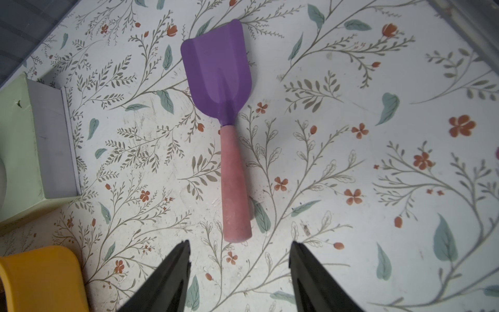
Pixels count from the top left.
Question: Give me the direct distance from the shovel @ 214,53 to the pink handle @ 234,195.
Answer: Around 0.142 meters

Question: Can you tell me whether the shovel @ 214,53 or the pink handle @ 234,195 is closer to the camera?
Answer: The pink handle

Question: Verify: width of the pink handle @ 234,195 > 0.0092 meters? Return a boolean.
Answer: True

